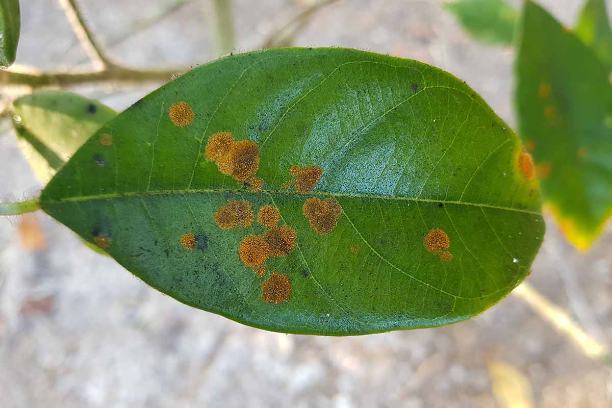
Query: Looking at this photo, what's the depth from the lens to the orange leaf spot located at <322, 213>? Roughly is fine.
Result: 5 inches
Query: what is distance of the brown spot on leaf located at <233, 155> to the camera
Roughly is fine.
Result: 5 inches
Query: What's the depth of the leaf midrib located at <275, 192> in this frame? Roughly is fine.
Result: 5 inches
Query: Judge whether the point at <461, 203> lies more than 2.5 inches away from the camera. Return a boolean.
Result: true
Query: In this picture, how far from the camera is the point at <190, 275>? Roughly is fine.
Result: 5 inches
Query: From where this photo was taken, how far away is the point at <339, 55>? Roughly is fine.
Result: 5 inches
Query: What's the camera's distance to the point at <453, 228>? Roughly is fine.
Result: 5 inches
